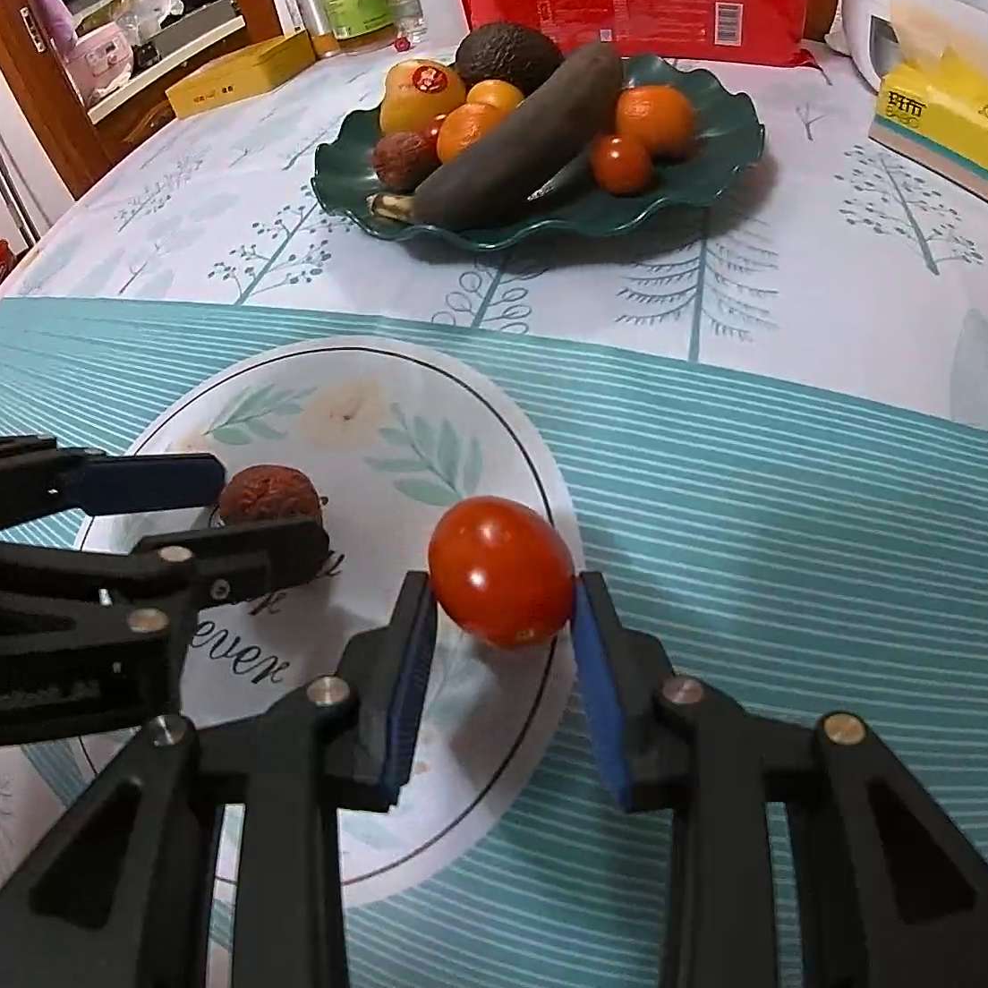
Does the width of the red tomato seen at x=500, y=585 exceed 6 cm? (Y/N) N
